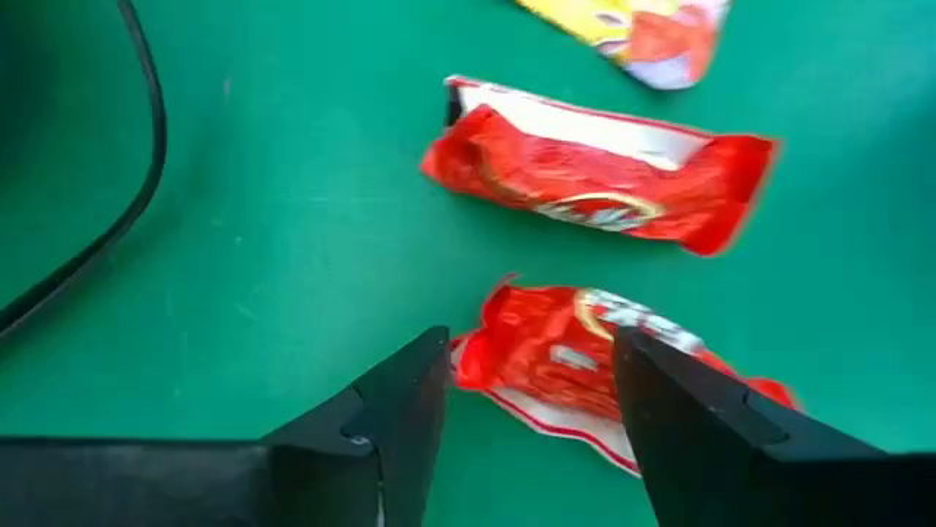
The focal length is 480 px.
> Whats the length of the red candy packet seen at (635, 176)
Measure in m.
0.079 m
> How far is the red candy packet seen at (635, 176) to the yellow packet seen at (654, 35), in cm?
5.3 cm
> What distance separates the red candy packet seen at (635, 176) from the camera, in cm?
12.0 cm
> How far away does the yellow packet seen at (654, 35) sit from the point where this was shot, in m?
0.142 m
